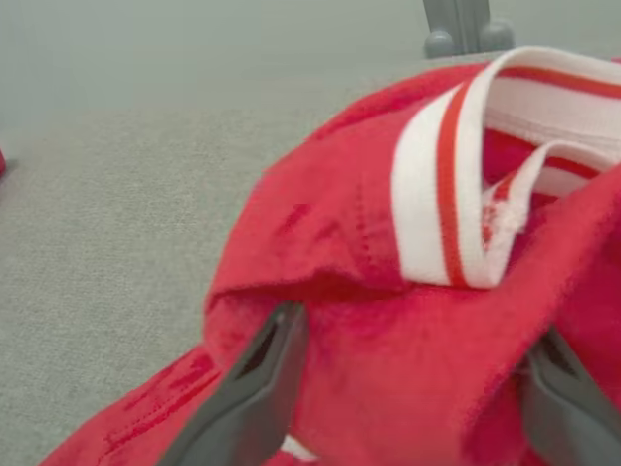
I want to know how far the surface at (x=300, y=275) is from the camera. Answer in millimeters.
Somewhere near 105 millimeters.
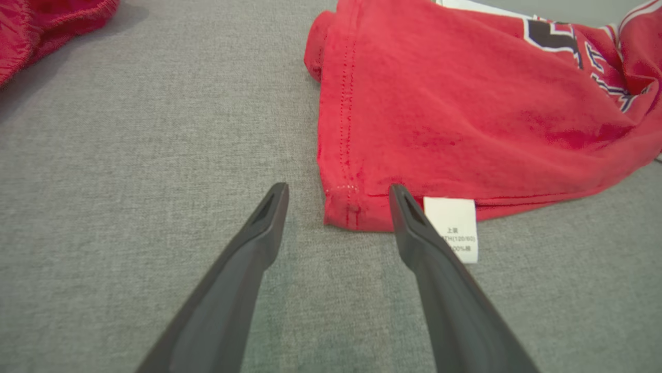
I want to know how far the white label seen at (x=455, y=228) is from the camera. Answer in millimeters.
Somewhere near 124 millimeters.
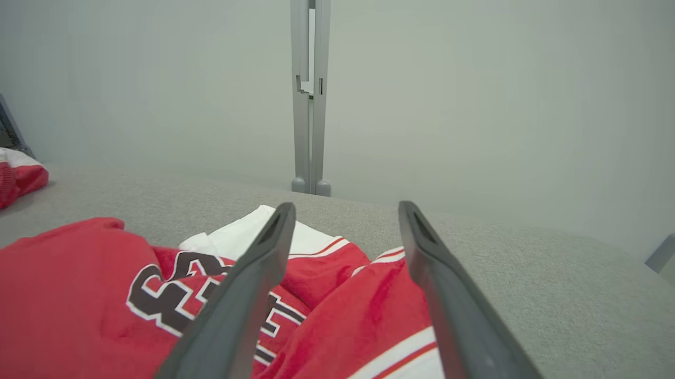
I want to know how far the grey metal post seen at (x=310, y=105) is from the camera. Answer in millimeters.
Somewhere near 633 millimeters.
